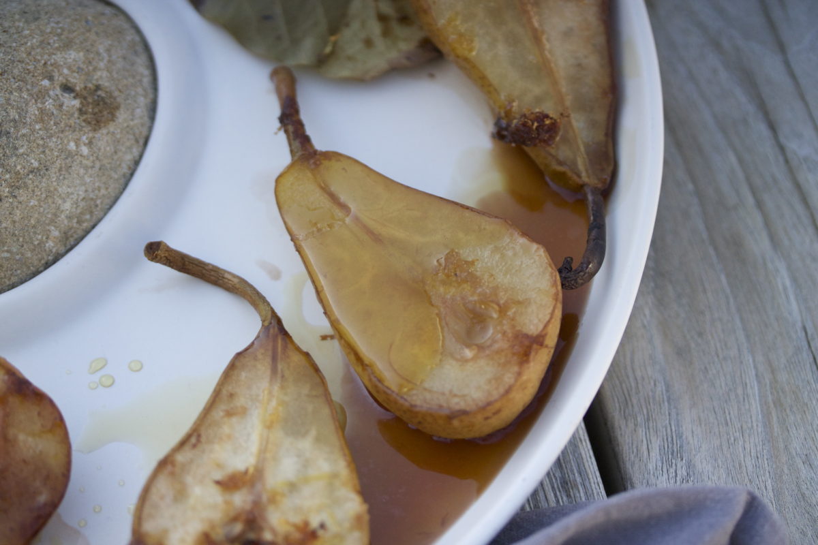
Give me the width of the pear half with stem @ (418, 288), please. 5.2 centimeters.
Give me the width of the pear stem tip @ (211, 276), please. 0.5 centimeters.
In the real world, how long is the pear stem tip @ (211, 276)? 4.1 centimeters.
The pear half with stem @ (418, 288), length end to end? 10.5 centimeters.
Measure the pear half with stem @ (418, 288) to the pear stem tip @ (211, 276), straight line. 6.4 centimeters.
